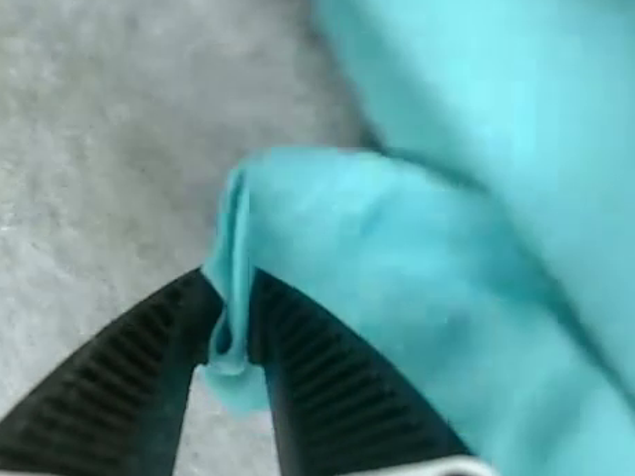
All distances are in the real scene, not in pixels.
point-to-point distance the point at 200,72–the point at 170,402	6.6 centimetres
measured depth of the point at 200,72	12.6 centimetres
the point at 212,141 depth estimate	13.6 centimetres
the point at 2,284 observed depth	14.9 centimetres
